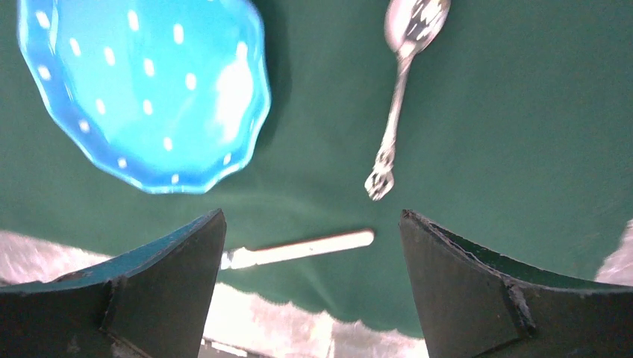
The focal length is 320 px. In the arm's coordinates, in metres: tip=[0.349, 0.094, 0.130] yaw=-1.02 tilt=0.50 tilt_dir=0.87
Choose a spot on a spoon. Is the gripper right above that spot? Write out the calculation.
Spoon: pixel (416, 16)
Where the gripper would land: (338, 142)
Offset right in the image ≈ 0.048 m
Offset up in the image ≈ 0.089 m
Image right, in the arm's axes = (cos(yaw), sin(yaw)) = (cos(-1.02), sin(-1.02)) = (0.523, -0.852)
Image up, in the arm's axes = (-sin(yaw), cos(yaw)) = (0.852, 0.523)
Move = offset right * image right + offset up * image up = 0.048 * (0.523, -0.852) + 0.089 * (0.852, 0.523) = (0.101, 0.006) m
Target = tip + move = (0.349, 0.094) + (0.101, 0.006) = (0.450, 0.100) m
Length of the move = sqrt(0.101^2 + 0.006^2) = 0.101 m
Lined up (within 0.02 m)? 0.101 >= 0.02, so no
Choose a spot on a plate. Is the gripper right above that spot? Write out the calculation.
Plate: pixel (148, 66)
Where the gripper would land: (338, 142)
Offset right in the image ≈ -0.149 m
Offset up in the image ≈ 0.057 m
Image right, in the arm's axes = (cos(yaw), sin(yaw)) = (cos(-1.02), sin(-1.02)) = (0.523, -0.852)
Image up, in the arm's axes = (-sin(yaw), cos(yaw)) = (0.852, 0.523)
Move = offset right * image right + offset up * image up = -0.149 * (0.523, -0.852) + 0.057 * (0.852, 0.523) = (-0.029, 0.157) m
Target = tip + move = (0.349, 0.094) + (-0.029, 0.157) = (0.320, 0.251) m
Length of the move = sqrt((-0.029)^2 + 0.157^2) = 0.160 m
Lined up (within 0.02 m)? 0.160 >= 0.02, so no
